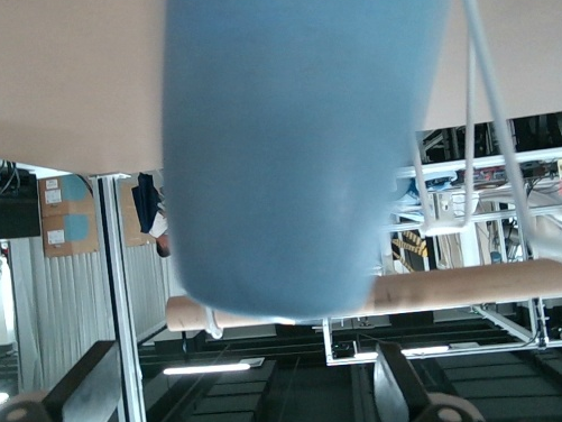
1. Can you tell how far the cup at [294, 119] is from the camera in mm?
123
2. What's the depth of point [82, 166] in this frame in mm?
756
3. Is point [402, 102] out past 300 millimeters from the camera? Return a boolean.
False
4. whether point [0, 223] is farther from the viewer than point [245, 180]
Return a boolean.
True
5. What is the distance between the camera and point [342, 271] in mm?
125
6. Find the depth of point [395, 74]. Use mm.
132
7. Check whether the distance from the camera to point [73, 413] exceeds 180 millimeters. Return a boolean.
False
